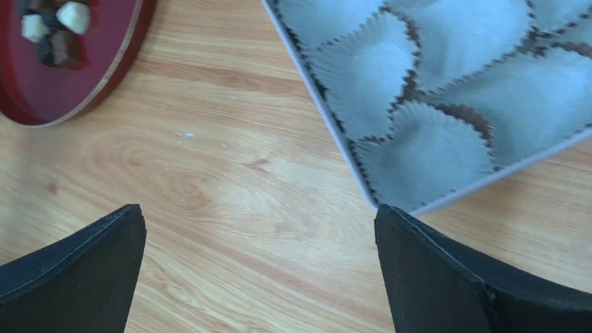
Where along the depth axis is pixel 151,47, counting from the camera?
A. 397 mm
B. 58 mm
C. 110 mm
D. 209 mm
A.
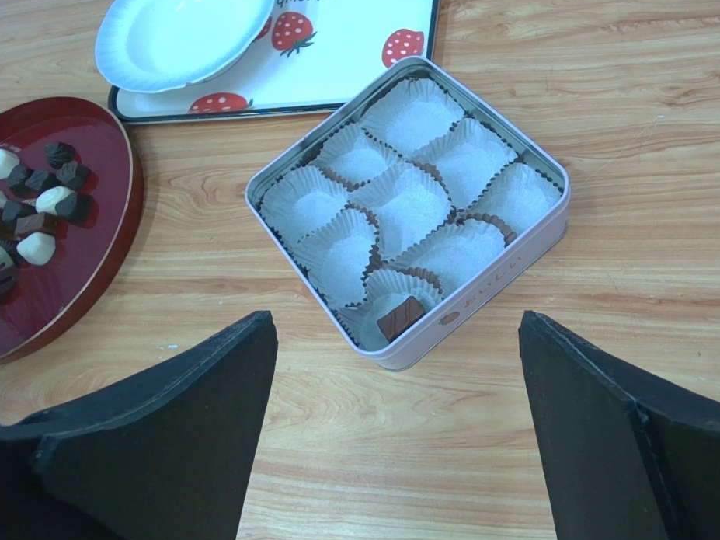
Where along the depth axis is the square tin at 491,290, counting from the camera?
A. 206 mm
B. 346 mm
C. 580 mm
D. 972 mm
B.
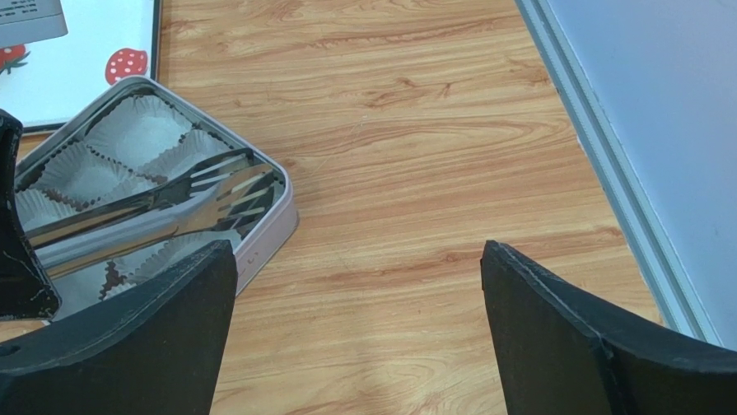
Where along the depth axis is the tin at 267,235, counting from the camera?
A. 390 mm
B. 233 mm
A.
